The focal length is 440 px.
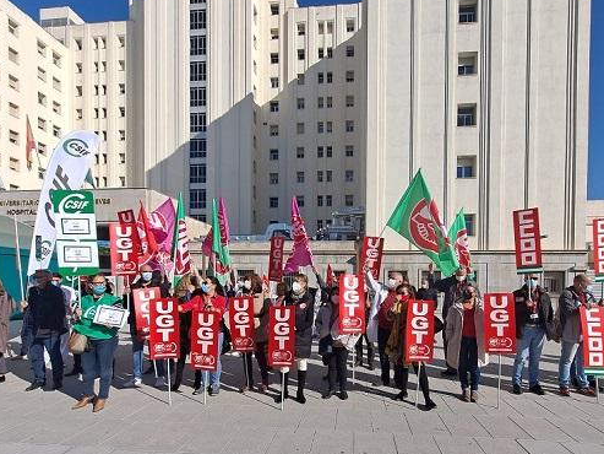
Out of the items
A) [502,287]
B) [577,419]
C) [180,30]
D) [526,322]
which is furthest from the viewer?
[180,30]

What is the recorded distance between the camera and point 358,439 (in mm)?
5003

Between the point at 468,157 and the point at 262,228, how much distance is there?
28322 mm

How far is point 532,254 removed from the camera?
295 inches

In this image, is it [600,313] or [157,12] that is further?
[157,12]

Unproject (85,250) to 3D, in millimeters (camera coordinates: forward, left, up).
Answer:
(7323, 3589, -398)

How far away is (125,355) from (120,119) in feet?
155

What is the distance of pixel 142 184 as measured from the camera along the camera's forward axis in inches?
1961

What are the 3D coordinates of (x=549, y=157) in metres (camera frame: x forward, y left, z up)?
(26.33, -14.83, 4.14)

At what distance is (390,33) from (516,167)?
11448mm

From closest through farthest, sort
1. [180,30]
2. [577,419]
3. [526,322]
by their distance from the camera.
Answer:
[577,419], [526,322], [180,30]

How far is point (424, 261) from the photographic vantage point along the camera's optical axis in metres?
25.9

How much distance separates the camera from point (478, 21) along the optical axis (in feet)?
90.1

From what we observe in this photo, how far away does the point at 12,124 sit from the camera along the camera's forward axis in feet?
137

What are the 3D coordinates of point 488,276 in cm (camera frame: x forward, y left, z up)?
(2592, -1101, -294)

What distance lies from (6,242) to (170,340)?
14975 millimetres

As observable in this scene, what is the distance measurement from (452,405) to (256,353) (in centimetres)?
310

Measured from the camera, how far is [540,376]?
27.3 ft

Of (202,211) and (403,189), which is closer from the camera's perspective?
(403,189)

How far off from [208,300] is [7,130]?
144 ft

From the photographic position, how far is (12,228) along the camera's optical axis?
20601mm

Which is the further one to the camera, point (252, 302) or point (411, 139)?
point (411, 139)

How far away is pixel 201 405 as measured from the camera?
249 inches
